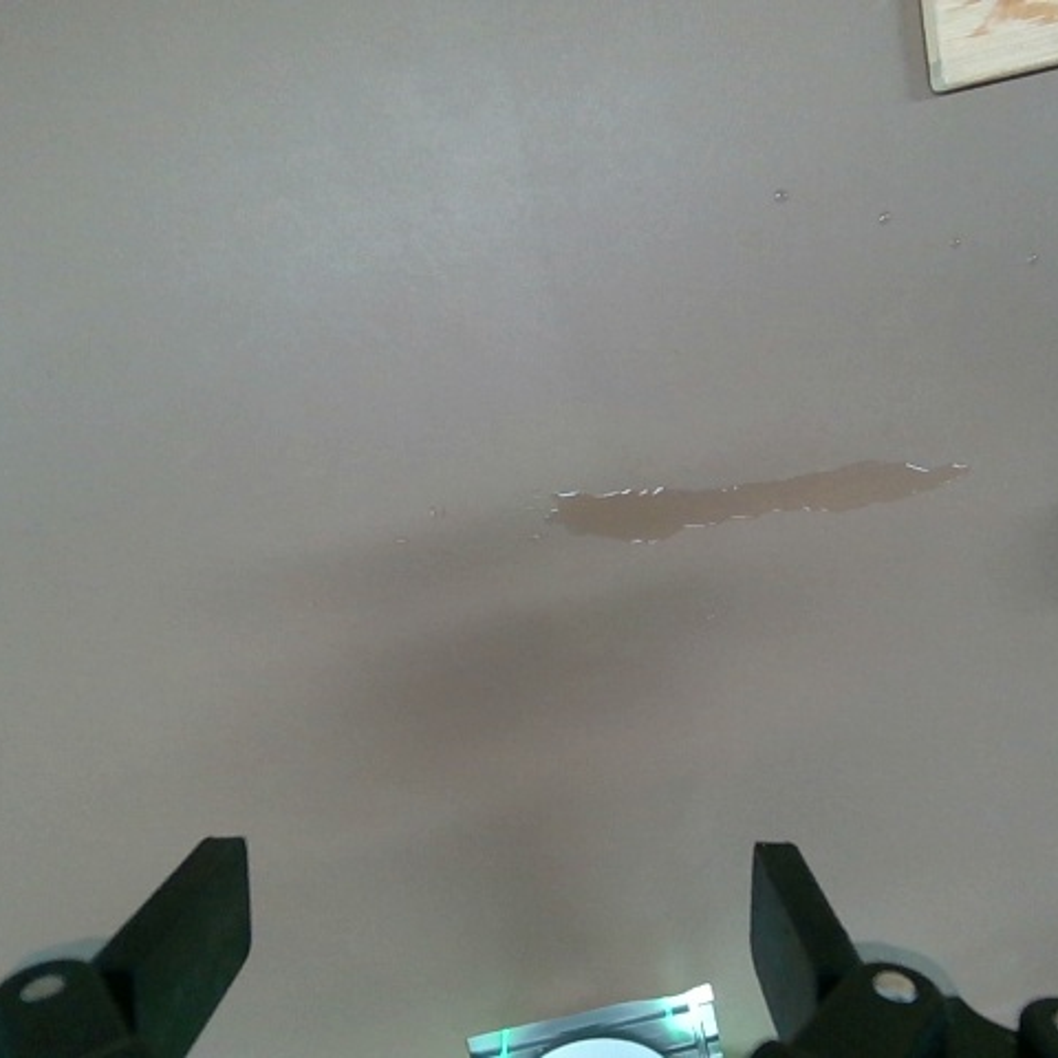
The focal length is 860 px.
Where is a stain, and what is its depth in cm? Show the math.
Position in the image: (642, 516)
Endpoints: (561, 522), (949, 481)
Apparent span = sqrt((949 - 561)**2 + (522 - 481)**2) = 390 px
Physical span ~ 26.5 cm
Distance = focal length * physical span / apparent span = 860 * 26.5 / 390 = 58.4 cm
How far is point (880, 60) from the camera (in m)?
0.513
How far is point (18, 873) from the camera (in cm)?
61.0
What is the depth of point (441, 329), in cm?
53.6
